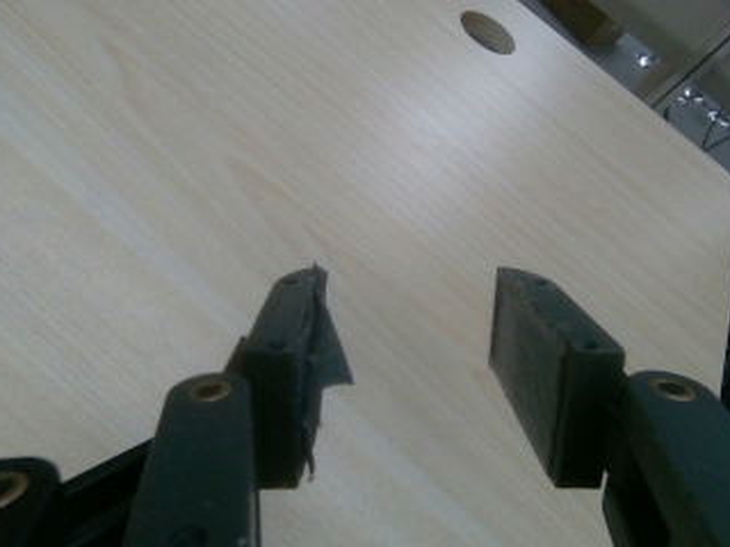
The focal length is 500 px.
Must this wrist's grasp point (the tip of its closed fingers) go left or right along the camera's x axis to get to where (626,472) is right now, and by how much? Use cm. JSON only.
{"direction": "right", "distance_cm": 2.8}

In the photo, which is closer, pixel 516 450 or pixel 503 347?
pixel 503 347

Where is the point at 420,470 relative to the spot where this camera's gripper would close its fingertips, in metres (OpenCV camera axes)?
(0.014, 0.070, 0.085)

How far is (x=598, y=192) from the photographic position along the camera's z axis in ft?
1.138

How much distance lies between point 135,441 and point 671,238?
1.192ft

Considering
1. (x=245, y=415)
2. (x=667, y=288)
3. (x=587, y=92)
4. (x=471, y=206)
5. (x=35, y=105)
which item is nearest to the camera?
(x=245, y=415)

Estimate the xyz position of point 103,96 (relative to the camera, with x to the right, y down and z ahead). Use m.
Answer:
(-0.118, -0.080, 0.223)

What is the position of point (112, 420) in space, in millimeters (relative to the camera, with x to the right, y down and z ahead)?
(-84, 49, 163)

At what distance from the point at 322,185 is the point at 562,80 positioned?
0.269 metres

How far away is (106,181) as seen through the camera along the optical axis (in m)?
0.203

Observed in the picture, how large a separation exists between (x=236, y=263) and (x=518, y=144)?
22.0 centimetres

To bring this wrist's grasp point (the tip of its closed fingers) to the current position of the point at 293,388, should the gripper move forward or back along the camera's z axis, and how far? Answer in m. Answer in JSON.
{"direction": "back", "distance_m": 0.038}

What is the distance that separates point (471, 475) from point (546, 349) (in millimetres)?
143

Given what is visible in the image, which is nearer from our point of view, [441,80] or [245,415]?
[245,415]

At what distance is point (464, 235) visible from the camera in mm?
272

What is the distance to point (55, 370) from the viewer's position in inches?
6.45

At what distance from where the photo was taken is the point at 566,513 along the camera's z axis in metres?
0.212

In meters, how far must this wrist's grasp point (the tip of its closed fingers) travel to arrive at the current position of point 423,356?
0.116

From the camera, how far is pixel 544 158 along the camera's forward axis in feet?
1.116

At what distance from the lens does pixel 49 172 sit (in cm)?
19.6

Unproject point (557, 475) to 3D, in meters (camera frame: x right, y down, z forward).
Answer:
(0.031, 0.032, 0.079)

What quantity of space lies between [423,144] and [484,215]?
2.20 inches

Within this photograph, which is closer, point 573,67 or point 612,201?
point 612,201

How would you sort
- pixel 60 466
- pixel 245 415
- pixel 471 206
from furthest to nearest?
pixel 471 206, pixel 60 466, pixel 245 415

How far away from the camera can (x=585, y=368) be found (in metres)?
0.073

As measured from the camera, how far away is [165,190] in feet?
0.696

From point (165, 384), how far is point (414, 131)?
0.202 m
